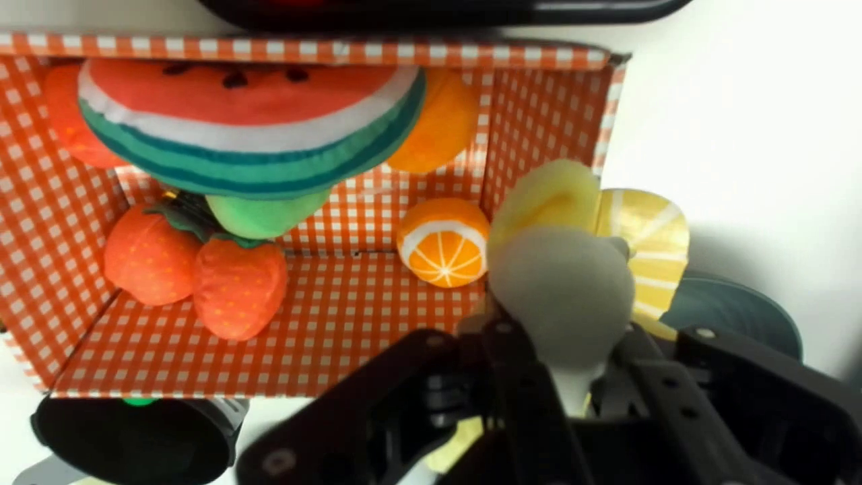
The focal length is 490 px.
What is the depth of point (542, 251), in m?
0.139
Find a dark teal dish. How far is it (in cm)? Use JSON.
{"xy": [731, 316], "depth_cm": 37.4}
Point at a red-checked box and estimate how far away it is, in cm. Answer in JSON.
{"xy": [378, 304], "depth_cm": 30.0}
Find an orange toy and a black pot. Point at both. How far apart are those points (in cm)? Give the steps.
Orange toy: at (444, 246), depth ≈ 27.3 cm
Black pot: at (135, 438), depth ≈ 34.0 cm
Difference across the image ≈ 24.9 cm
Depth difference = 34.0 − 27.3 = 6.7 cm
Straight-line distance = √(difference across the image² + depth difference²) = √(24.9² + 6.7²) = 25.8 cm
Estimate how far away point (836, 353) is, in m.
0.413
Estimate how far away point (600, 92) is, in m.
0.177
